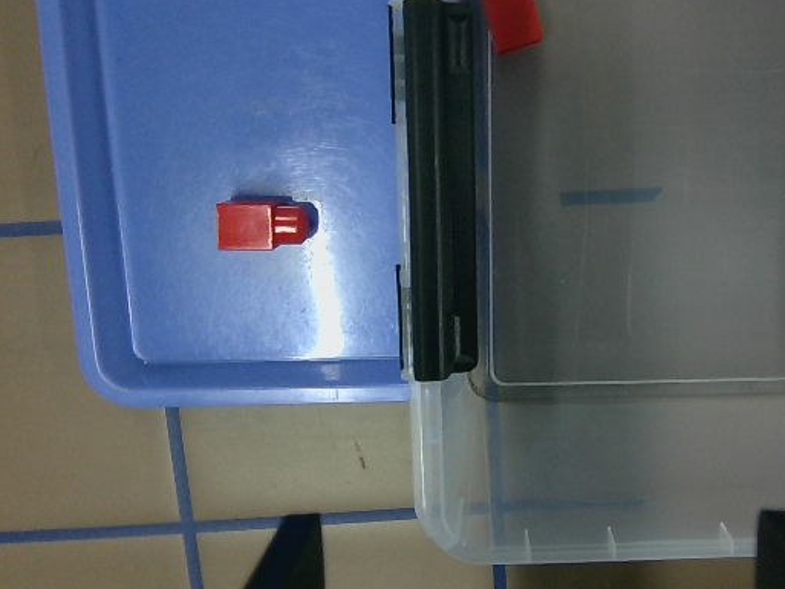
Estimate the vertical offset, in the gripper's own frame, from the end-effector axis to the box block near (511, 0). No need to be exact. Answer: Shift 8 in up.
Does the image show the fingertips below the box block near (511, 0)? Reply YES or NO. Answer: YES.
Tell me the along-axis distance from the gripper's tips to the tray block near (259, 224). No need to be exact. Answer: Around 13 in to go.
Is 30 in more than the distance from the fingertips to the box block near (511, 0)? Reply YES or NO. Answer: YES
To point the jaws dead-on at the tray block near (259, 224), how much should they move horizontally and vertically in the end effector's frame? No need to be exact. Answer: Go 7 in left and 2 in up.
